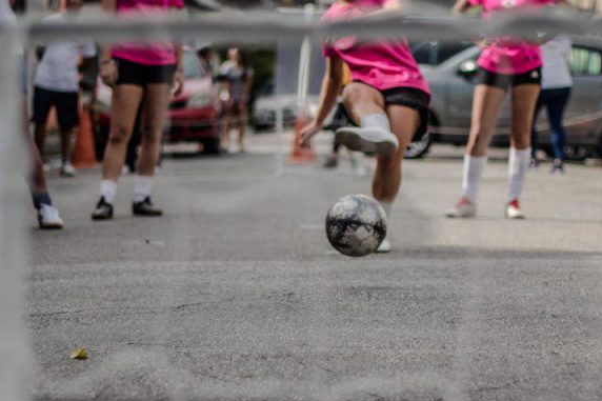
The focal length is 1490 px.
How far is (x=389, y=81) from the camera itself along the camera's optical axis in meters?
7.31

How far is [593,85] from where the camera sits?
746 inches

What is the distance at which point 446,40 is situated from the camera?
236 centimetres

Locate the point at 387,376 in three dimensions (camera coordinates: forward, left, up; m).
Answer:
(4.25, -0.25, -0.50)

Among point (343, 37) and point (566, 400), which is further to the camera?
point (566, 400)

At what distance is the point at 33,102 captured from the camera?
46.5 feet

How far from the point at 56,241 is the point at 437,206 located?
3746mm

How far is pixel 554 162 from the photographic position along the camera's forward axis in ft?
52.6

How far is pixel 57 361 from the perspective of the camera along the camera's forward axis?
4.52 m

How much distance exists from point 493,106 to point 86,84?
942 centimetres

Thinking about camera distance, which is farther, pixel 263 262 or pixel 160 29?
pixel 263 262

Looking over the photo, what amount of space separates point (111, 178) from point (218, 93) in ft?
42.3

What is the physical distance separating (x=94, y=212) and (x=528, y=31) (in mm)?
7787

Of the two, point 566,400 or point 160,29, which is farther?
point 566,400

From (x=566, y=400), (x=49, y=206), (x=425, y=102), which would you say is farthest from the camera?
(x=49, y=206)

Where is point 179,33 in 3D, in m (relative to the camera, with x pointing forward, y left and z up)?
(2.19, 0.18, 0.24)

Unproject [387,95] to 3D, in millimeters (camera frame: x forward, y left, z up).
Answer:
(7329, -426, 516)

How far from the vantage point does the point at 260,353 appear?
4.63m

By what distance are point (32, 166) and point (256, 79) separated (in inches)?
1608

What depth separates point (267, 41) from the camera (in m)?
2.39

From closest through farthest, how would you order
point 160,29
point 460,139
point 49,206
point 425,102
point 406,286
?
point 160,29
point 406,286
point 425,102
point 49,206
point 460,139

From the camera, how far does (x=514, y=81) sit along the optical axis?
8946 mm

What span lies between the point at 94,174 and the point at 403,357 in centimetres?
1188
